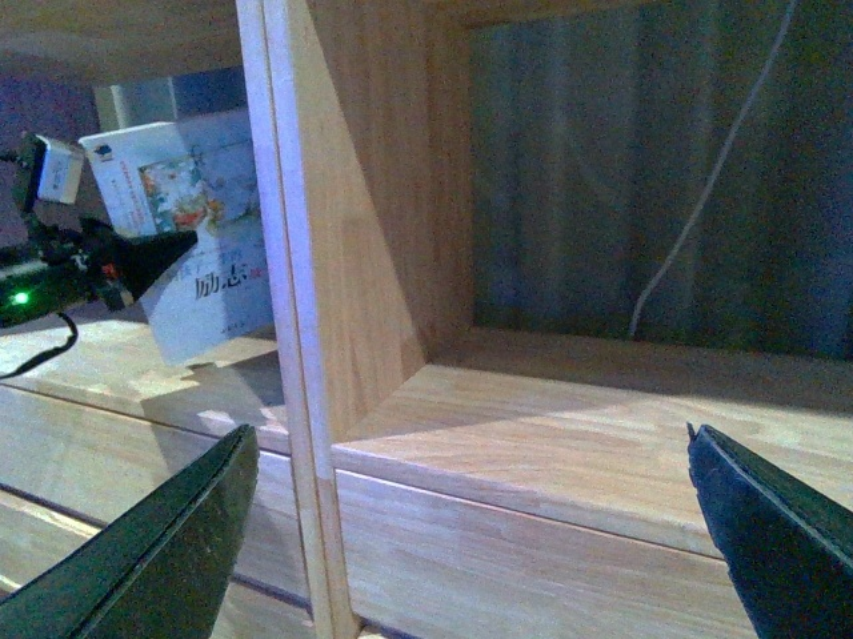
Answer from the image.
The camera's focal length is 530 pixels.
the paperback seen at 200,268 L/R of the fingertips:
Left.
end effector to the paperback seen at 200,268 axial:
0.364 metres.
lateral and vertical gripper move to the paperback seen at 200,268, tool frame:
0.214 metres left and 0.126 metres down.
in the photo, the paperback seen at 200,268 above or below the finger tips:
Above.
